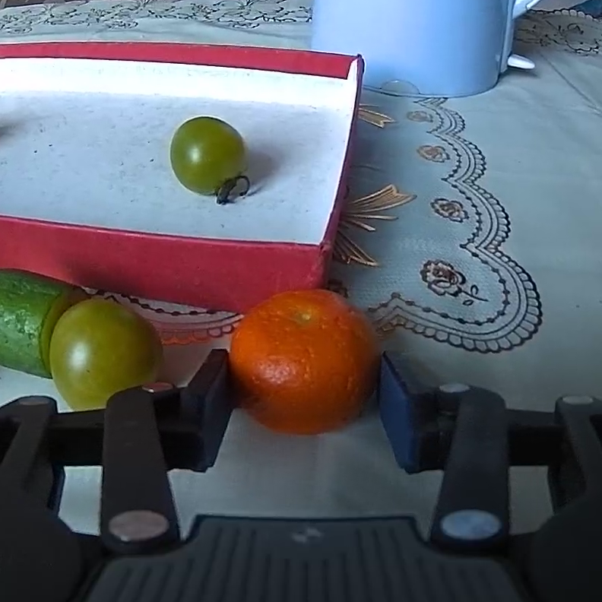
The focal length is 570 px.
The orange near column 302, row 353 — how wide is it in reality? (Unit: cm) A rough figure will do.
4 cm

between the small green round fruit near column 103, row 349 and the tray which is further from camera
the tray

